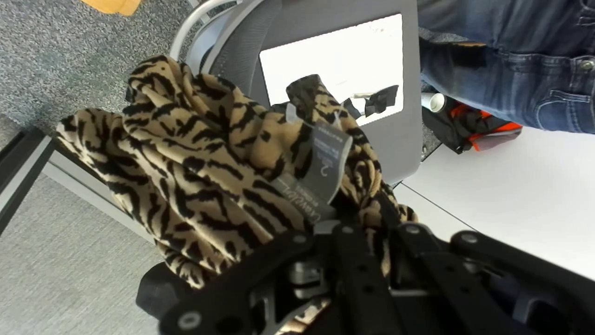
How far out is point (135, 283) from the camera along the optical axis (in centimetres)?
151.7

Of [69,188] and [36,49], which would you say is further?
[69,188]

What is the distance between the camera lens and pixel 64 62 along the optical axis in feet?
3.645

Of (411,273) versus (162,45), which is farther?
(162,45)

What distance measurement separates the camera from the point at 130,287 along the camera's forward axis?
4.968 feet

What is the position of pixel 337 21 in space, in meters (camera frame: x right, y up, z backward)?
(0.071, 0.271, -0.624)

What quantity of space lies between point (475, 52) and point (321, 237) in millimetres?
893

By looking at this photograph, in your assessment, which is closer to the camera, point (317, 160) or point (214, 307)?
point (214, 307)

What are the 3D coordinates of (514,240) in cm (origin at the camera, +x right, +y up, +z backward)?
(88.9, -29.4, -140.5)

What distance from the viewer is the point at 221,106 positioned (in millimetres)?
181

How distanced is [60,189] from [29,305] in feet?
1.745

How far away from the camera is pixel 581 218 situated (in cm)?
132.3

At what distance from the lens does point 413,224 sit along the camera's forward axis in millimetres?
132

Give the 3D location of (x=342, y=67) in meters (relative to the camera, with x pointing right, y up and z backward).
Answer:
(0.086, 0.198, -0.665)

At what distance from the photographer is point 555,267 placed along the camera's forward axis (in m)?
0.105

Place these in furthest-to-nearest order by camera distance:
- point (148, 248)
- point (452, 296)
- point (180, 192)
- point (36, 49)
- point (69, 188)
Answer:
point (148, 248) > point (69, 188) > point (36, 49) > point (180, 192) > point (452, 296)

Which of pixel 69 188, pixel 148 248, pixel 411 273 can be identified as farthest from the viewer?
pixel 148 248

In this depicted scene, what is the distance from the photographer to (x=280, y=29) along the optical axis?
0.585 metres

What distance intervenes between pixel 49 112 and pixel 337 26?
1059mm

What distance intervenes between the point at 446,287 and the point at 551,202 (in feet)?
5.483

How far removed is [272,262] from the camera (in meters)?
0.106

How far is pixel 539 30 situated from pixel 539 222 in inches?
39.82

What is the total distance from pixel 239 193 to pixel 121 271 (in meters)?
1.570
